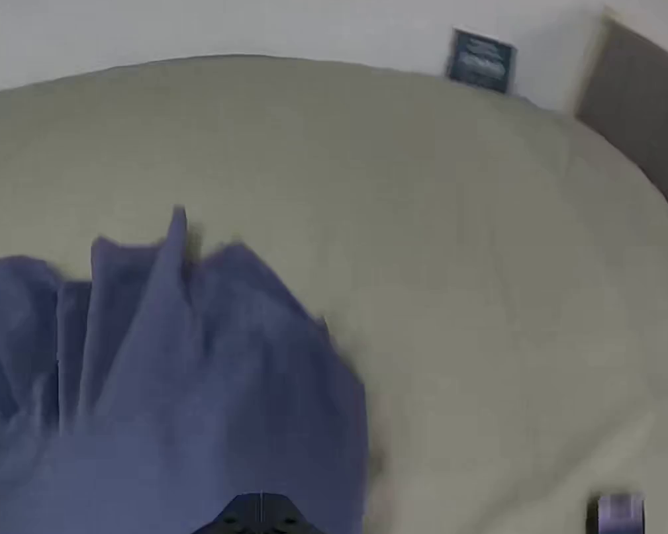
Depth estimate for pixel 295,529, please. Report lengths in meters. A rough figure will do. Digits only. -> 0.08
What distance is pixel 545,181 from the camera at (meters)? A rough figure will do. Digits only. -> 0.52
Find the depth of pixel 399,350. Report lengths in meters. A rough figure will do. Digits only. -> 0.29
How far does pixel 51,166 lie from the point of view of this shot (meters)? A rough figure will do. Digits only. -> 0.41
Range to pixel 295,433 (meters)? A rough figure will do. Digits only. -> 0.21
camera to pixel 165,216 distance pls
Report lengths in meters. A rough figure will do. Digits only. -> 0.35
Work out how far pixel 51,166 is from pixel 295,529. Report lengths in meters. A rough figure will do. Digits only. -> 0.54
